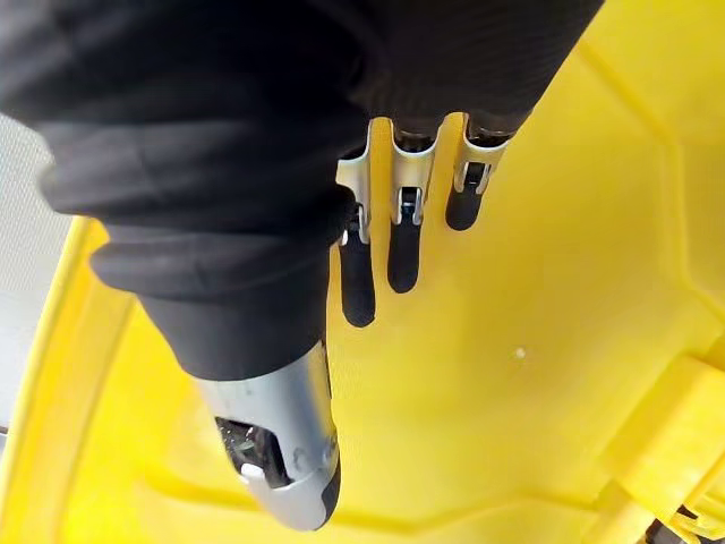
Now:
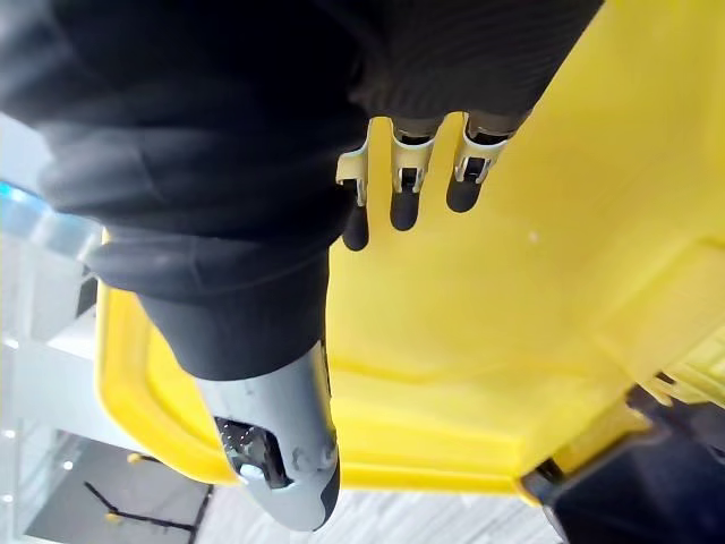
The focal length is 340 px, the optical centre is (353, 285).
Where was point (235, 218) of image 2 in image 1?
on the gripper
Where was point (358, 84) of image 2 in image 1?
on the gripper
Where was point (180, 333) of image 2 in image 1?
on the gripper
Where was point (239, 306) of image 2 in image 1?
on the gripper
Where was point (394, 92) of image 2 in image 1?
on the gripper
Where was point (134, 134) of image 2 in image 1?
on the gripper
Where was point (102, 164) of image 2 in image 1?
on the gripper
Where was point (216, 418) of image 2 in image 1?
on the gripper
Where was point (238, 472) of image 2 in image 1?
on the gripper
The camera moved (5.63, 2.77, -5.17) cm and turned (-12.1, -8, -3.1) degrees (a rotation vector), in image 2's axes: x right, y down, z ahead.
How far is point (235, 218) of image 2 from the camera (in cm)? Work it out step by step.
In image 1: it moves with the camera, so can't triangulate
Depth ≈ 4.8 cm
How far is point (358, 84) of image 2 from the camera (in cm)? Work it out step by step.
In image 1: it moves with the camera, so can't triangulate
Depth ≈ 5.5 cm
